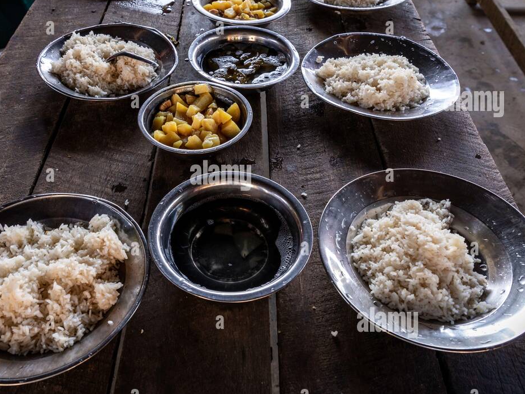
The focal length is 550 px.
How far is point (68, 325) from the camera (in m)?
0.474
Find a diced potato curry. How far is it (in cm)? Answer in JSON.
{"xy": [195, 120], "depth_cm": 66.0}
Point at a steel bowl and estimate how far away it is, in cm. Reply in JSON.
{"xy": [475, 224], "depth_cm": 57.7}
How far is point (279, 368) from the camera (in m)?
0.495
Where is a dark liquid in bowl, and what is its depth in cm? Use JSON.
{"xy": [230, 244], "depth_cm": 56.9}
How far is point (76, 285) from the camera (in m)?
0.502
